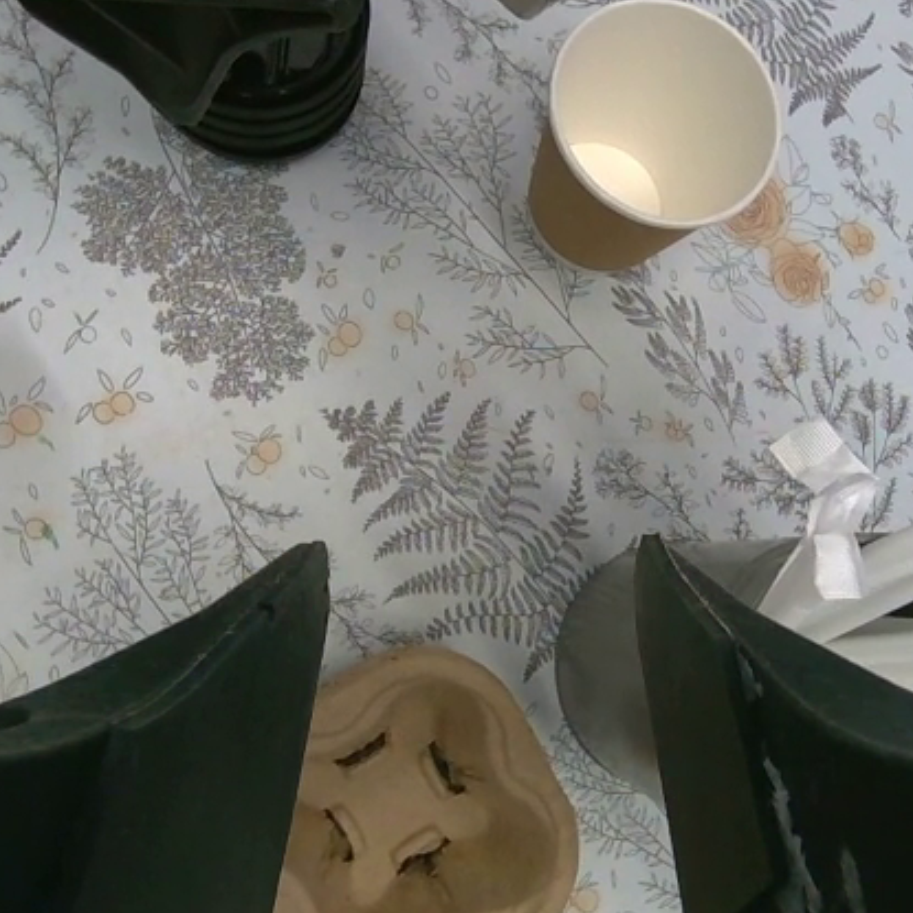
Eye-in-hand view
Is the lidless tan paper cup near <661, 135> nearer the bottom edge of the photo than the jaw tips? no
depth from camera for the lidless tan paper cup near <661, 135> 376 mm
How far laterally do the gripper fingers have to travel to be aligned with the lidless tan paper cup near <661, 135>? 75 mm right
